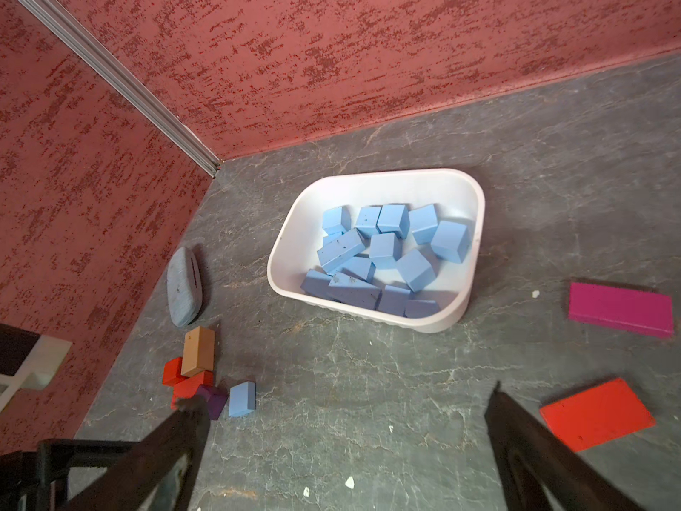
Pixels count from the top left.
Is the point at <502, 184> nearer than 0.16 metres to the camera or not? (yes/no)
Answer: No
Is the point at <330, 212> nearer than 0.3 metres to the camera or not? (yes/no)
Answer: No
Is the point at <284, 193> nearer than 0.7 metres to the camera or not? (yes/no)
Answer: Yes
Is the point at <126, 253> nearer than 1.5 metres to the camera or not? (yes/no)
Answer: Yes
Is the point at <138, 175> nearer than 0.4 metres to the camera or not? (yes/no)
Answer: No
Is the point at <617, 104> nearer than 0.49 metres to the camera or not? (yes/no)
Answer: Yes
